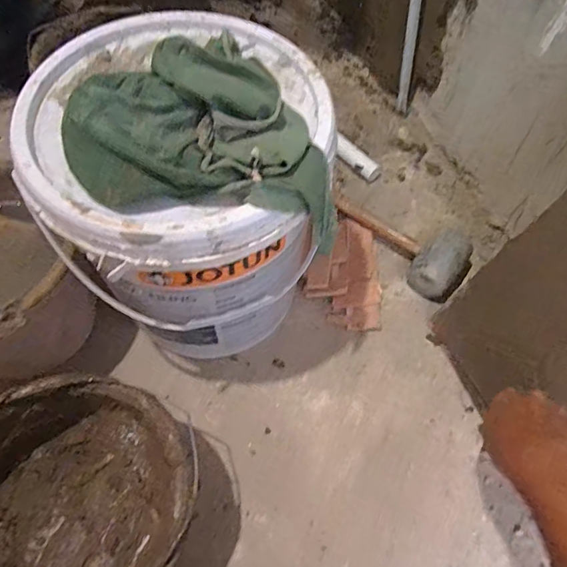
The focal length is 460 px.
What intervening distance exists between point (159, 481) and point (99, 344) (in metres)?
0.297

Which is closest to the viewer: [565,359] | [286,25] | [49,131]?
[49,131]

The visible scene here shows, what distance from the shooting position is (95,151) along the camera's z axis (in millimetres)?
390

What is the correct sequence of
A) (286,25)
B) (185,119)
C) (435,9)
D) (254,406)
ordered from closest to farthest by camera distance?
1. (185,119)
2. (254,406)
3. (435,9)
4. (286,25)

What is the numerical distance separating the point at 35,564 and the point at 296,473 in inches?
12.02

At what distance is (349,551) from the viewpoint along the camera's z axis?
1.867ft

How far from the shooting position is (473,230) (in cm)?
80.2

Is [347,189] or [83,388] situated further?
[347,189]

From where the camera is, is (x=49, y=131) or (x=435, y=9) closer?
(x=49, y=131)

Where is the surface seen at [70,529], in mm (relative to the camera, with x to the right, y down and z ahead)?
(-218, 252, 476)

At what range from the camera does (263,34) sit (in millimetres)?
515

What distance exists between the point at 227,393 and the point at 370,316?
24.2cm

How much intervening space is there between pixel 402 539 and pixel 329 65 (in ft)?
2.993

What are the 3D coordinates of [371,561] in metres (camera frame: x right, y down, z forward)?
(0.107, 0.338, 0.565)

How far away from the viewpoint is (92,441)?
0.525m

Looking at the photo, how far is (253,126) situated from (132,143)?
0.104m

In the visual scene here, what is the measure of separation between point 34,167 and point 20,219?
305mm

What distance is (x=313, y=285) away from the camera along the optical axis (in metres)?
0.717

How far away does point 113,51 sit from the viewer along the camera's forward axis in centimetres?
50.2

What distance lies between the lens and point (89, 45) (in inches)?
19.29

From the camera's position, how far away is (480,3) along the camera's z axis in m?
0.668

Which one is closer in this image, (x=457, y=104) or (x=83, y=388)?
(x=83, y=388)

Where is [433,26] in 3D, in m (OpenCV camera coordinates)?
(0.246, -0.422, 0.763)
